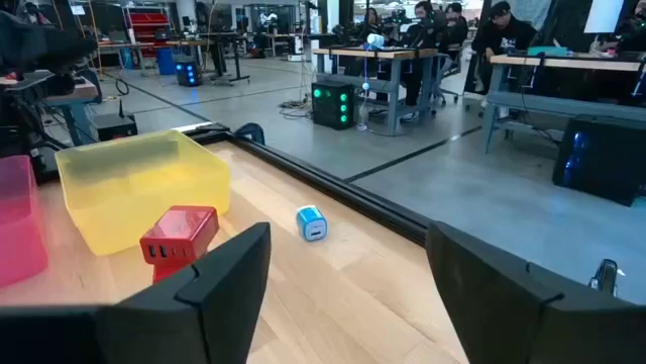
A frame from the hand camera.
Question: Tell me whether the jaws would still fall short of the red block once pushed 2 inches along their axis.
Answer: yes

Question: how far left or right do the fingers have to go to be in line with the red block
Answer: 5.0 inches to the left

